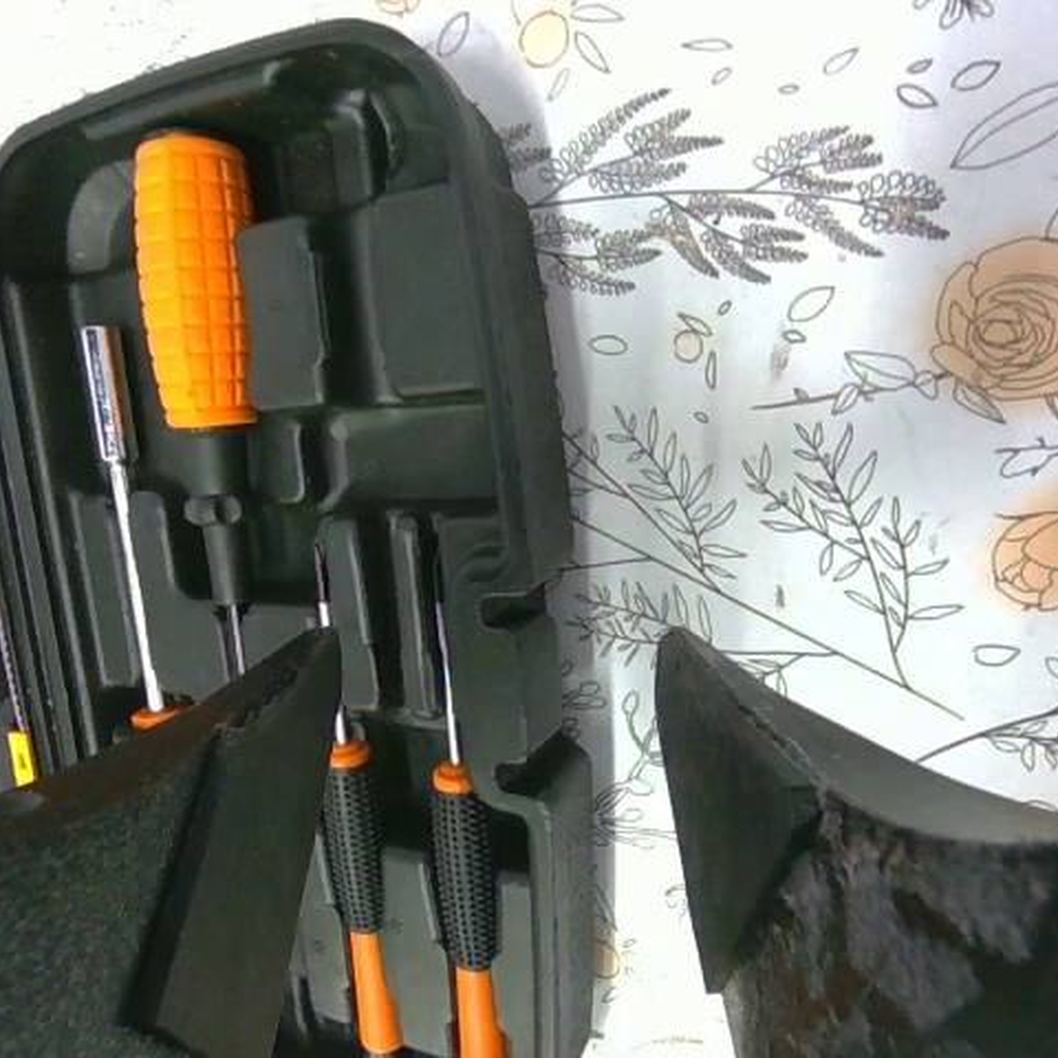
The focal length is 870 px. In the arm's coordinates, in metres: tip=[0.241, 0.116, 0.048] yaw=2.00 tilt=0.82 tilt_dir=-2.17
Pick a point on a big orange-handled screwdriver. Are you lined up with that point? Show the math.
Big orange-handled screwdriver: pixel (190, 177)
Going straight down, the gripper lands at: (537, 623)
Offset right in the image ≈ -0.079 m
Offset up in the image ≈ 0.087 m
Image right, in the arm's axes = (cos(yaw), sin(yaw)) = (cos(2.00), sin(2.00)) = (-0.416, 0.909)
Image up, in the arm's axes = (-sin(yaw), cos(yaw)) = (-0.909, -0.416)
Move = offset right * image right + offset up * image up = -0.079 * (-0.416, 0.909) + 0.087 * (-0.909, -0.416) = (-0.046, -0.108) m
Target = tip + move = (0.241, 0.116) + (-0.046, -0.108) = (0.195, 0.008) m
Distance to move = sqrt((-0.046)^2 + (-0.108)^2) = 0.117 m
Lined up (within 0.02 m)? 0.117 >= 0.02, so no
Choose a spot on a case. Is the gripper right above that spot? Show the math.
Case: pixel (406, 439)
Going straight down, the gripper lands at: (537, 623)
Offset right in the image ≈ -0.038 m
Offset up in the image ≈ 0.033 m
Image right, in the arm's axes = (cos(yaw), sin(yaw)) = (cos(2.00), sin(2.00)) = (-0.416, 0.909)
Image up, in the arm's axes = (-sin(yaw), cos(yaw)) = (-0.909, -0.416)
Move = offset right * image right + offset up * image up = -0.038 * (-0.416, 0.909) + 0.033 * (-0.909, -0.416) = (-0.014, -0.048) m
Target = tip + move = (0.241, 0.116) + (-0.014, -0.048) = (0.227, 0.068) m
Distance to move = sqrt((-0.014)^2 + (-0.048)^2) = 0.050 m
Lined up (within 0.02 m)? 0.050 >= 0.02, so no
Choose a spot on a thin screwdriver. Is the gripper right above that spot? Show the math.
Thin screwdriver: pixel (351, 816)
Going straight down, the gripper lands at: (537, 623)
Offset right in the image ≈ -0.047 m
Offset up in the image ≈ -0.052 m
Image right, in the arm's axes = (cos(yaw), sin(yaw)) = (cos(2.00), sin(2.00)) = (-0.416, 0.909)
Image up, in the arm's axes = (-sin(yaw), cos(yaw)) = (-0.909, -0.416)
Move = offset right * image right + offset up * image up = -0.047 * (-0.416, 0.909) + (-0.052) * (-0.909, -0.416) = (0.067, -0.021) m
Target = tip + move = (0.241, 0.116) + (0.067, -0.021) = (0.308, 0.095) m
Distance to move = sqrt(0.067^2 + (-0.021)^2) = 0.070 m
Lined up (within 0.02 m)? 0.070 >= 0.02, so no
